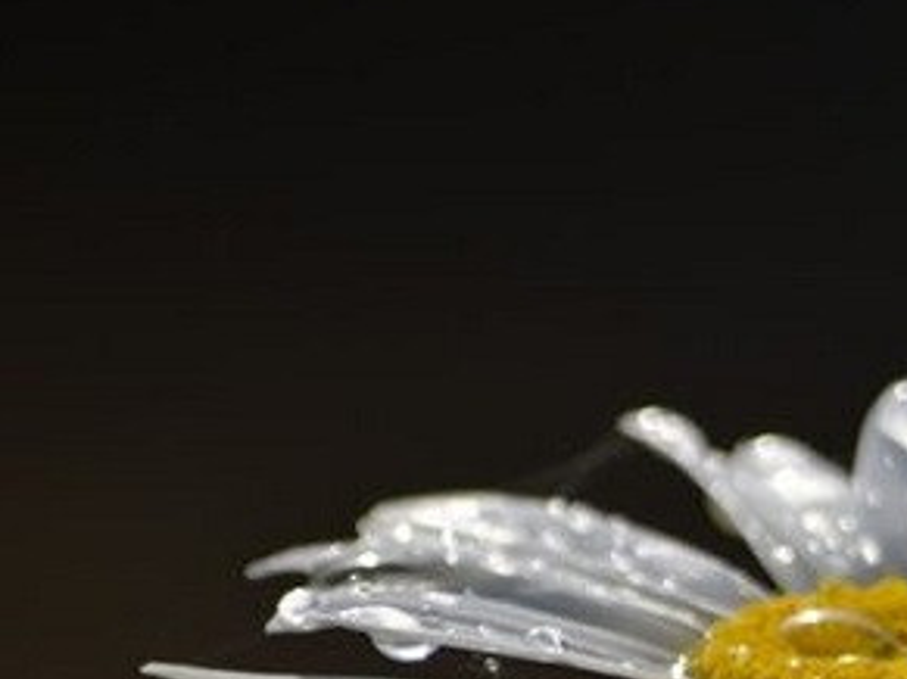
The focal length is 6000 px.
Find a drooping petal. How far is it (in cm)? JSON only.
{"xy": [531, 549], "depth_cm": 28.4}
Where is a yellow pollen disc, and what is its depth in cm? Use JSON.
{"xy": [858, 652], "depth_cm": 26.8}
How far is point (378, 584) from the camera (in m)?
0.273
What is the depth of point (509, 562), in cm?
28.0
